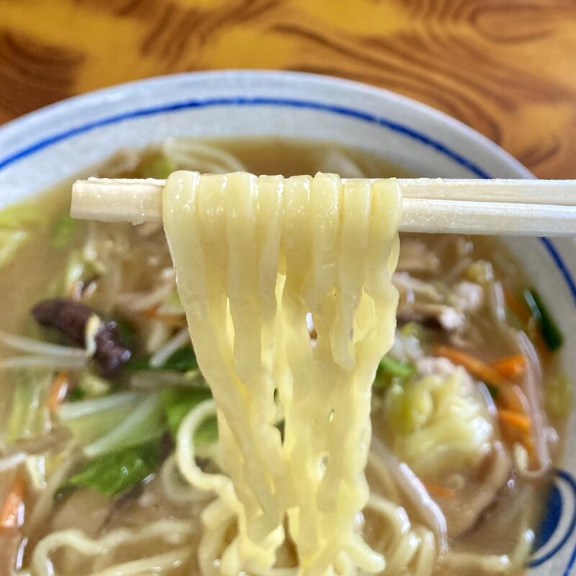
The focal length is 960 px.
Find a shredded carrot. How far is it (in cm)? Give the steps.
Pixel: (471, 364)
Opposite edges: (435, 346), (501, 381)
Size in the image = √((501 − 435)² + (381 − 346)²) = 75 px
Physical size ≈ 2.2 cm
Distance = focal length × physical size ÷ size in the image = 960 × 2.2 ÷ 75 = 28.2 cm
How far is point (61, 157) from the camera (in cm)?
30.7
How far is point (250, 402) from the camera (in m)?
0.216
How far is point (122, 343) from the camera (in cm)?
28.4
